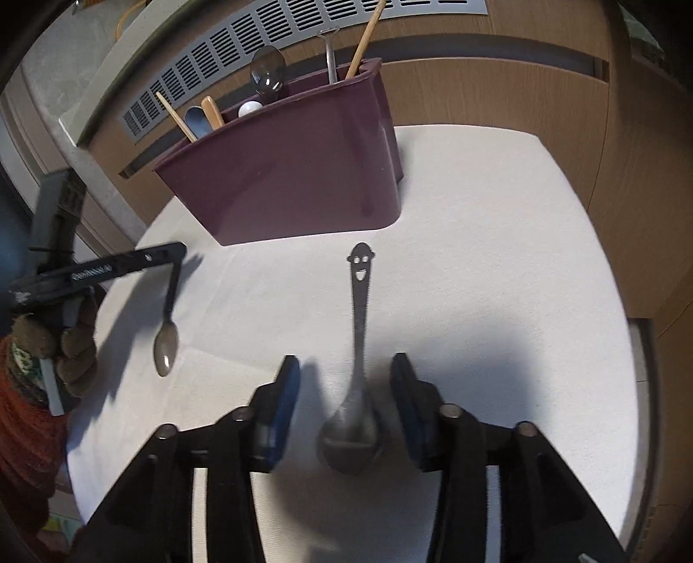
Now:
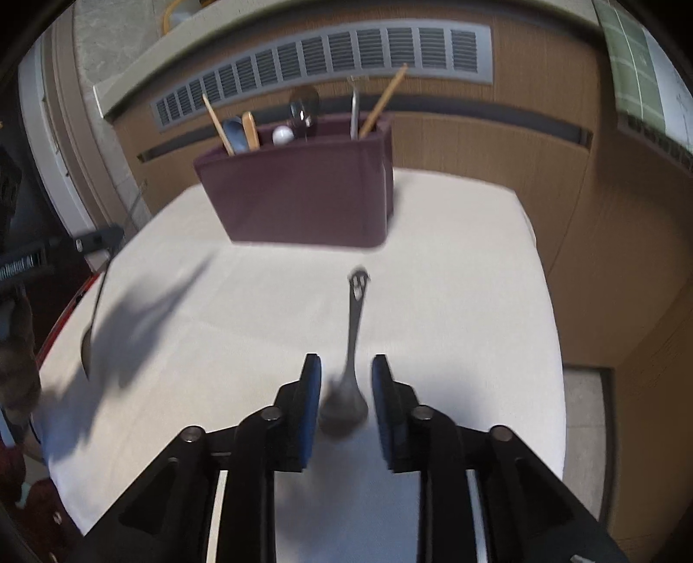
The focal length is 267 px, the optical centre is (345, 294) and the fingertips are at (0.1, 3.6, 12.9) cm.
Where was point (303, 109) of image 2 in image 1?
[268, 75]
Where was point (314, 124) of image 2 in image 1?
[284, 88]
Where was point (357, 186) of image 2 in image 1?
[346, 146]
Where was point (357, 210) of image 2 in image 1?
[354, 177]
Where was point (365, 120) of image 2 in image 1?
[346, 72]
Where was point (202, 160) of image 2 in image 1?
[165, 159]
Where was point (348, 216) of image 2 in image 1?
[344, 187]
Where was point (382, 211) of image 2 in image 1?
[389, 176]
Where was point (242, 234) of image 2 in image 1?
[229, 235]
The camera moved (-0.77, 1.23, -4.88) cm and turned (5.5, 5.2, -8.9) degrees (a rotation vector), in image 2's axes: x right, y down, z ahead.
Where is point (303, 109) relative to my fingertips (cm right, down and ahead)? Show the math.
Match in image 1: (268, 75)
Lens distortion: too large to triangulate
Depth by eye ≈ 20.8 cm
Right of the camera ≈ -4.0 cm
Down from the camera ≈ -17.6 cm
Offset = (right, down, depth) - fingertips = (-4.0, -17.6, 20.8) - (0.1, 3.6, 12.9) = (-4.1, -21.2, 7.9) cm
Would closing now pinch that exact spot? no
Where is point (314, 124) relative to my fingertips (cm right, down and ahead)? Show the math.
Match in image 1: (284, 88)
Lens distortion: large, but it has little effect on this depth
Without the rotation = (284, 88) rotated by (-5.5, -5.2, 8.9) degrees = (293, 115)
Parallax in x = 293 - 314 = -21 px
Pixels from centre = 293 - 345 = -52 px
Depth = (focal length * move right - pixels from centre * move ahead) / parallax = (267 * (-0.77) - (-52) * (-4.88)) / (-21) = (-205.59 - 253.76) / (-21) = -459.35 / (-21) = 21.9 cm
Right of the camera ≈ -2.9 cm
Down from the camera ≈ -16.3 cm
Offset = (right, down, depth) - fingertips = (-2.9, -16.3, 21.9) - (0.1, 3.6, 12.9) = (-3.0, -19.9, 9.0) cm
Would closing now pinch that exact spot? no
